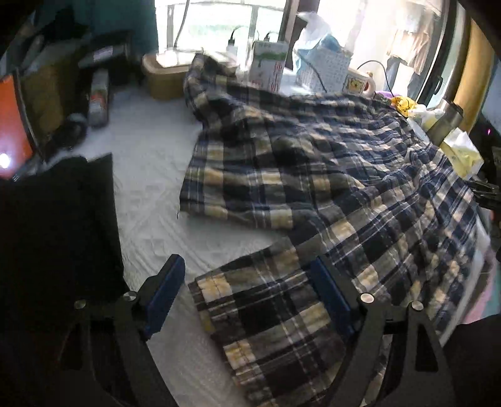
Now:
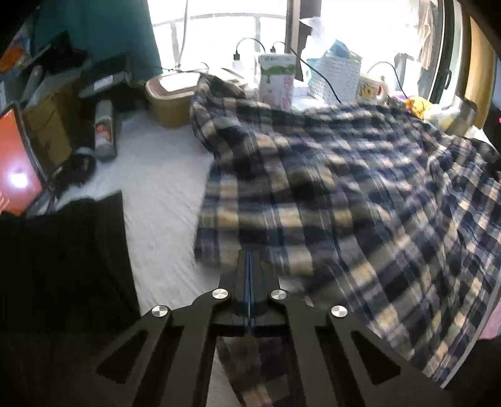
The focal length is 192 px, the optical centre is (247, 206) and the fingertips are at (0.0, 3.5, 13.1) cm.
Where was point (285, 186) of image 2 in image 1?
[268, 153]
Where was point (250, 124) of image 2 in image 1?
[239, 100]
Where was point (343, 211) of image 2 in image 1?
[322, 177]
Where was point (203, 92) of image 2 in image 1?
[198, 68]
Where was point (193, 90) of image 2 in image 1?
[188, 67]
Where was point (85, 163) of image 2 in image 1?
[77, 129]
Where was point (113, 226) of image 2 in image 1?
[102, 184]
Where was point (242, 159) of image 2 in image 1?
[230, 127]
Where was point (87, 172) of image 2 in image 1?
[78, 138]
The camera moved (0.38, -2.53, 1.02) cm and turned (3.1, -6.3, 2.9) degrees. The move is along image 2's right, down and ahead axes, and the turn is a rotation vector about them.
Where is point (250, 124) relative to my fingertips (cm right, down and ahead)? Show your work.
Match in image 1: (239, 100)
Lens distortion: too large to triangulate
Depth by eye ≈ 23.8 cm
Right of the camera ≈ 0.3 cm
Down from the camera ≈ -10.9 cm
From the fingertips = (right, down, depth) - fingertips = (0.3, -10.9, 23.8) - (0.0, 3.5, 13.1) = (0.3, -14.4, 10.7) cm
Between the fingers? no
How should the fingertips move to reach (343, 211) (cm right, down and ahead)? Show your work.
Match in image 1: (322, 177)
Lens distortion: too large to triangulate
Depth by eye ≈ 14.8 cm
Right of the camera ≈ 8.1 cm
Down from the camera ≈ 0.4 cm
From the fingertips = (right, down, depth) - fingertips = (8.1, 0.4, 14.8) - (0.0, 3.5, 13.1) = (8.1, -3.1, 1.7) cm
Between the fingers? no
